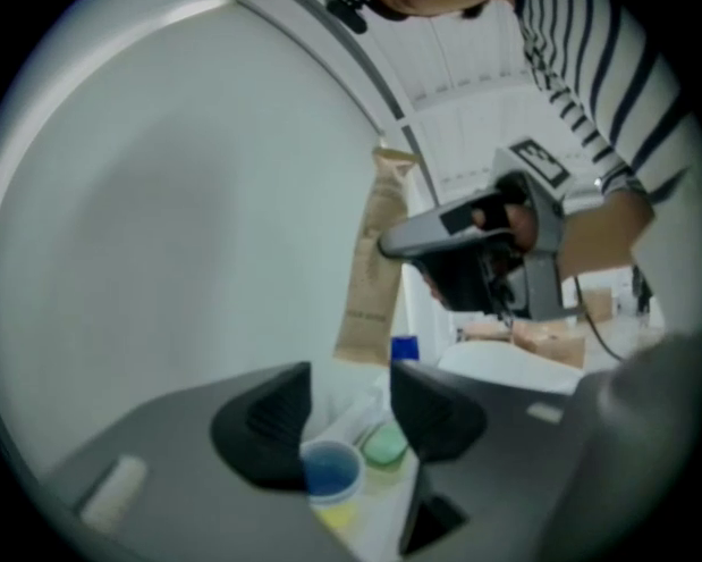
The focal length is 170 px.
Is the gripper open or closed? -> The gripper is open.
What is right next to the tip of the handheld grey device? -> A long brown paper packet is right next to the device's tip.
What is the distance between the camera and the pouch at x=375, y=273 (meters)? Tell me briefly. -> The scene depth at the pouch at x=375, y=273 is 0.153 m.
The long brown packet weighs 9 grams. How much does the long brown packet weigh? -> The long brown packet weighs 9 grams.
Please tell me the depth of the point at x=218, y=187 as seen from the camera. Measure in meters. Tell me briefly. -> The point at x=218, y=187 sits 0.252 m from the camera.
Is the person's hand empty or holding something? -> The person's hand is holding a grey and black handheld device.
